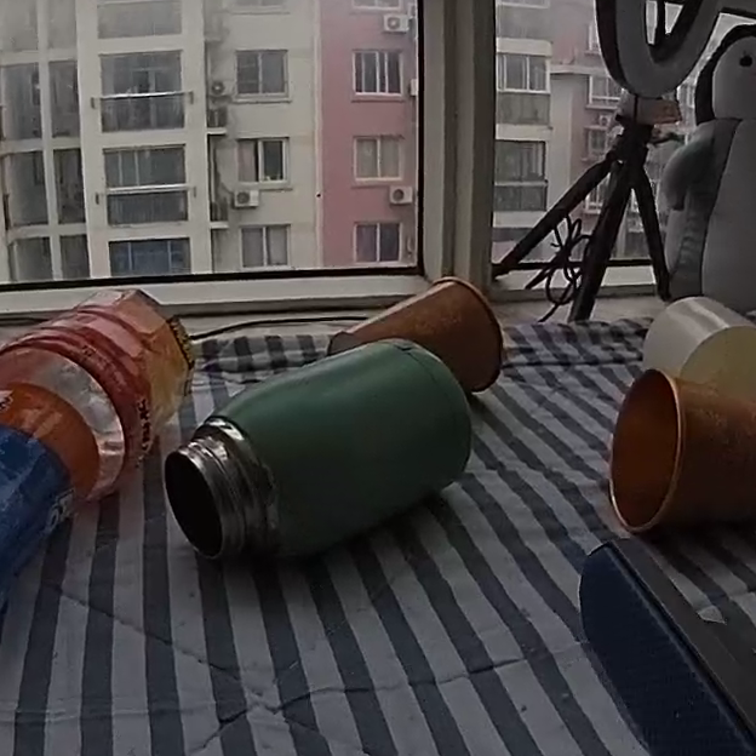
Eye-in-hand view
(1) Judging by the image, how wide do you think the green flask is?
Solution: 7.2 centimetres
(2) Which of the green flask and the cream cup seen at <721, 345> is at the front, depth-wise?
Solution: the green flask
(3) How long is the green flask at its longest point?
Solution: 13.6 centimetres
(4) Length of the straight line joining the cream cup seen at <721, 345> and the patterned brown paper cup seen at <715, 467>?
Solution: 10.2 centimetres
